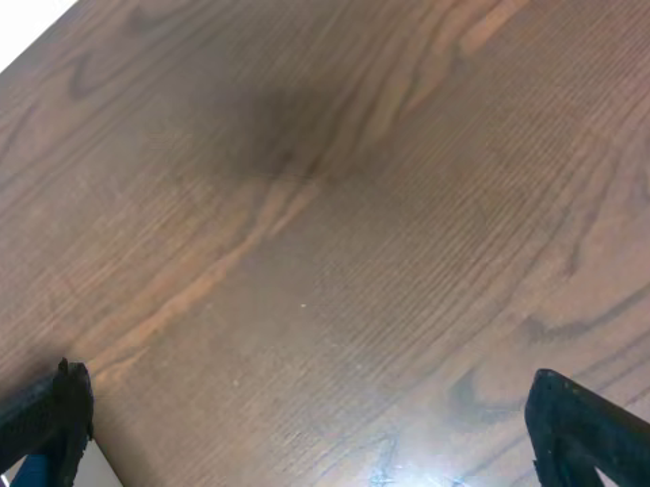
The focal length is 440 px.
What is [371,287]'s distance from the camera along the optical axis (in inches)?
13.74

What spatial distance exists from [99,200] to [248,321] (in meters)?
0.189

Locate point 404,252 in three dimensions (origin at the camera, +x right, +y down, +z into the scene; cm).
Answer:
(6.2, 0.7, 35.0)

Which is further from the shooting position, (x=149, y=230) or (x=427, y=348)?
(x=149, y=230)

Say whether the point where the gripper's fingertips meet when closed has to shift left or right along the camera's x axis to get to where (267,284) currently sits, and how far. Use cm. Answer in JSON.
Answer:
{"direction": "left", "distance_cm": 4.4}

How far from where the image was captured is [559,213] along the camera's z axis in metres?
0.336

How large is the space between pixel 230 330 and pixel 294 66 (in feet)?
0.793

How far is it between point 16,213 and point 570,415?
19.30 inches

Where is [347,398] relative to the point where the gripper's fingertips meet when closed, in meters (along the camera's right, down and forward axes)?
(0.021, 0.084, 0.242)

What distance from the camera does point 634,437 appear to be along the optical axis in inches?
2.64

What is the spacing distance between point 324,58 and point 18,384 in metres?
0.404

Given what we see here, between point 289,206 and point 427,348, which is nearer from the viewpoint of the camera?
point 427,348

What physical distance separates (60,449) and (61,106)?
452mm

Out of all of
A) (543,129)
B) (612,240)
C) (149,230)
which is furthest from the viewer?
(149,230)

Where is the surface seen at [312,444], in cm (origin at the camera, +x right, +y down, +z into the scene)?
(-1.0, 15.3, 33.4)

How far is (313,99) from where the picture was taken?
0.389 m

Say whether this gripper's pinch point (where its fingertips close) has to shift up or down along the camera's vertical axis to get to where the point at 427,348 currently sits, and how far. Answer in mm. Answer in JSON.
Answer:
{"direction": "down", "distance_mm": 45}

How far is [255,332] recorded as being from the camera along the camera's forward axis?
358mm

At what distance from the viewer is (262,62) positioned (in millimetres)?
405

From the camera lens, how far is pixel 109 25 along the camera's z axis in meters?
0.445

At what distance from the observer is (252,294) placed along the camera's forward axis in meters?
0.364

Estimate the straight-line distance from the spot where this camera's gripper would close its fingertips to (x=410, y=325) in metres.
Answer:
0.255

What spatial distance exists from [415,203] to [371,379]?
5.59 inches

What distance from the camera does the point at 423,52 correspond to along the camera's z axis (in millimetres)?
380

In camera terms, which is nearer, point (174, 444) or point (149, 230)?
point (174, 444)

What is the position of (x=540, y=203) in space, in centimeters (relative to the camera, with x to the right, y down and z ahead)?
(16.5, -3.1, 34.0)

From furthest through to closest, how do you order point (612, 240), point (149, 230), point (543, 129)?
point (149, 230) > point (543, 129) > point (612, 240)
